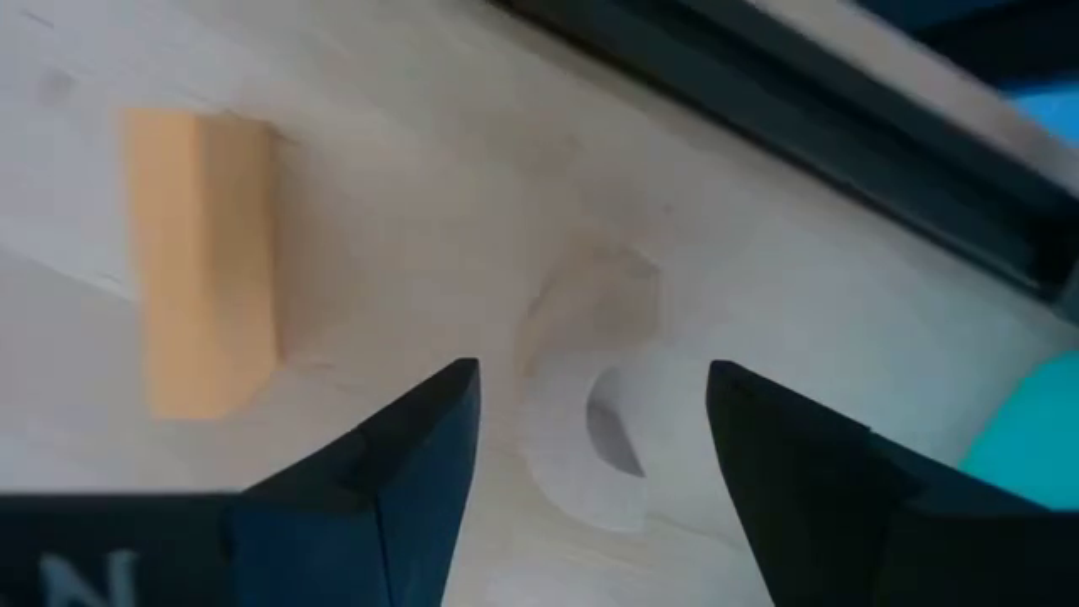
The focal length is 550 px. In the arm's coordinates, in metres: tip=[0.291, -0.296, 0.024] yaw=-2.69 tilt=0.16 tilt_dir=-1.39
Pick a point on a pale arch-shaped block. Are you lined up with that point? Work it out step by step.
Pale arch-shaped block: at (601, 420)
Going straight down, the gripper lands at: (570, 344)
Error right in the image: about 0.008 m
Error up in the image: about -0.022 m
Image right, in the arm's axes = (cos(yaw), sin(yaw)) = (cos(-2.69), sin(-2.69)) = (-0.900, -0.436)
Image up, in the arm's axes = (-sin(yaw), cos(yaw)) = (0.436, -0.900)
Move = error right * image right + error up * image up = 0.008 * (-0.900, -0.436) + (-0.022) * (0.436, -0.900) = (-0.017, 0.016) m
New position = tip + move = (0.291, -0.296) + (-0.017, 0.016) = (0.274, -0.280) m
Distance to move = sqrt((-0.017)^2 + 0.016^2) = 0.023 m
Lined up (within 0.02 m)? 0.023 >= 0.02, so no
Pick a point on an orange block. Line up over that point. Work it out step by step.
Orange block: at (201, 262)
Going straight down, the gripper lands at: (570, 344)
Error right in the image: about -0.072 m
Error up in the image: about 0.027 m
Image right, in the arm's axes = (cos(yaw), sin(yaw)) = (cos(-2.69), sin(-2.69)) = (-0.900, -0.436)
Image up, in the arm's axes = (-sin(yaw), cos(yaw)) = (0.436, -0.900)
Move = error right * image right + error up * image up = -0.072 * (-0.900, -0.436) + 0.027 * (0.436, -0.900) = (0.077, 0.007) m
New position = tip + move = (0.291, -0.296) + (0.077, 0.007) = (0.368, -0.289) m
Distance to move = sqrt(0.077^2 + 0.007^2) = 0.077 m
Lined up already (within 0.02 m)? 0.077 >= 0.02, so no
